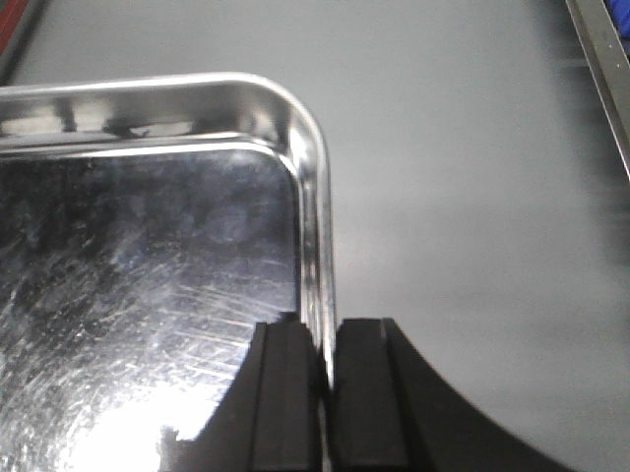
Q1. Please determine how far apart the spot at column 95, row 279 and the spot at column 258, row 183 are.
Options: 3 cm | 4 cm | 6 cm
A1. 6 cm

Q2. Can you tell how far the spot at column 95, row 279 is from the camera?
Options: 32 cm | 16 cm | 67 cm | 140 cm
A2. 16 cm

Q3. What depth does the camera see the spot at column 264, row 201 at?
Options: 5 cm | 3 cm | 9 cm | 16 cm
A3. 16 cm

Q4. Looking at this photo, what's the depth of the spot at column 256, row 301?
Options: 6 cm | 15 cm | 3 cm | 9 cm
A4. 15 cm

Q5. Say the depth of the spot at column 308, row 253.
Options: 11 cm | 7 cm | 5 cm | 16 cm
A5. 16 cm

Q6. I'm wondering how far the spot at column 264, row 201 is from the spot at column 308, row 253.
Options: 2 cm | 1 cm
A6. 2 cm

